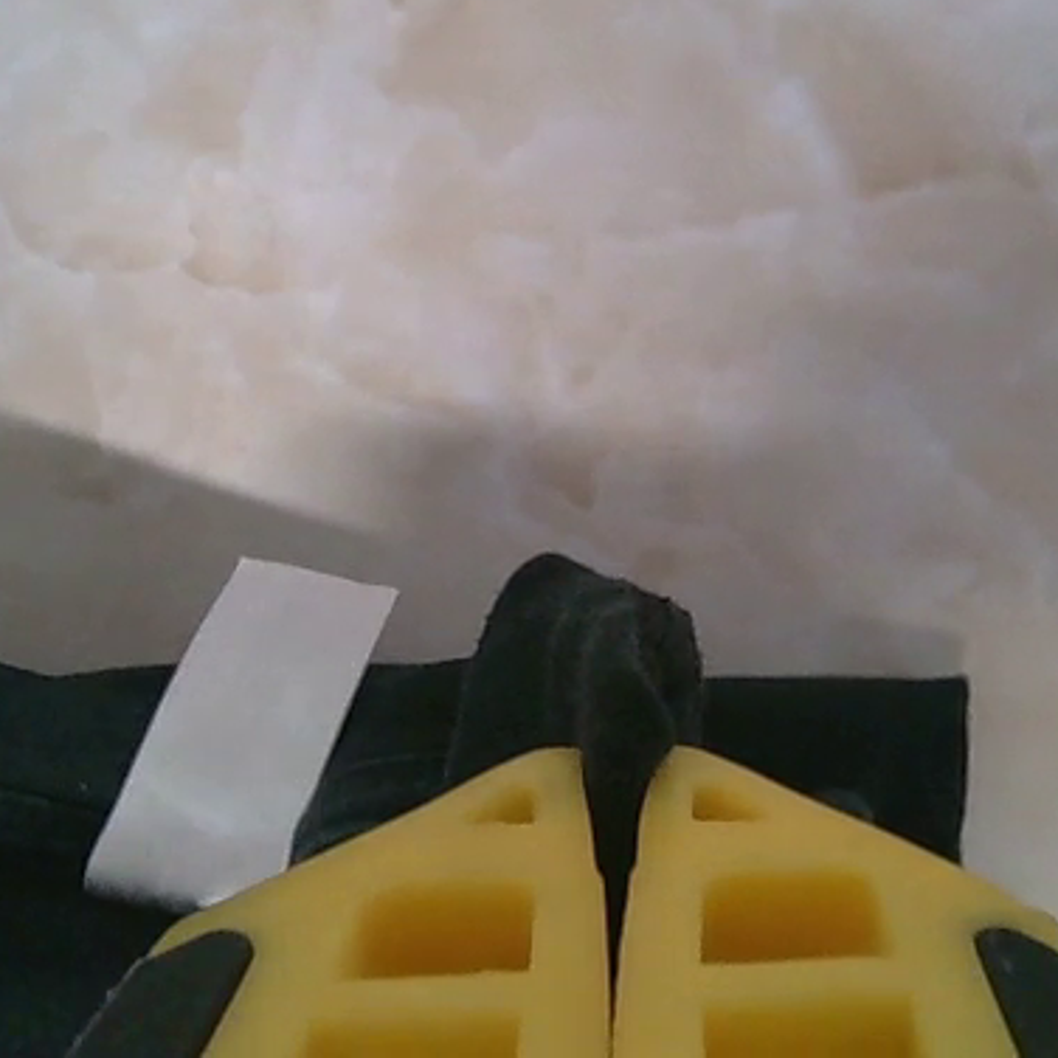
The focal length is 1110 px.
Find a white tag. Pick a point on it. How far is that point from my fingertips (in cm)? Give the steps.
Where the fingertips would meet: at (601, 813), depth ≈ 9.3 cm
White tag: at (229, 763), depth ≈ 14.6 cm
Ahead = object depth - fingertip depth = 14.6 - 9.3 = 5.3 cm
Right of the fingertips ≈ -4.9 cm
Down from the fingertips ≈ 1.4 cm
Total distance = √(ahead² + right² + down²) = √(5.3² + (-4.9)² + 1.4²) = 7.4 cm
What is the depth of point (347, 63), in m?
0.209
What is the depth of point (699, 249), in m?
0.199
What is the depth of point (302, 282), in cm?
20.2
